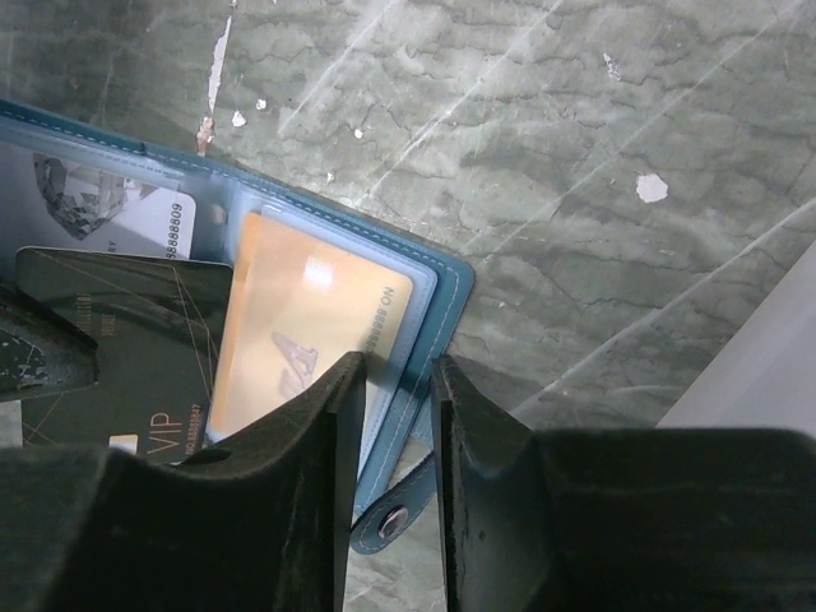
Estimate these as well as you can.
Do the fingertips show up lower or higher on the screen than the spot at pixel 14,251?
The fingertips are lower in the image.
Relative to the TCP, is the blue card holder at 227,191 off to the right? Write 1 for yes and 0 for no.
0
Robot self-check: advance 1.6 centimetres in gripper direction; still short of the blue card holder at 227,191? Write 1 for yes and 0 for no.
1
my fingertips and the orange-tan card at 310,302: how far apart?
The orange-tan card at 310,302 sits 0.033 metres from the gripper's fingertips.
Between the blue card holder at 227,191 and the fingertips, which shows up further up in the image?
In the image, the blue card holder at 227,191 appears further up.
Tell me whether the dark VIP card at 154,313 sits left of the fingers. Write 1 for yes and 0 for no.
1
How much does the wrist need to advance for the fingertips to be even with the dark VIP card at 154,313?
Along where the gripper points, the separation between its tips and the dark VIP card at 154,313 is 0.010 metres.
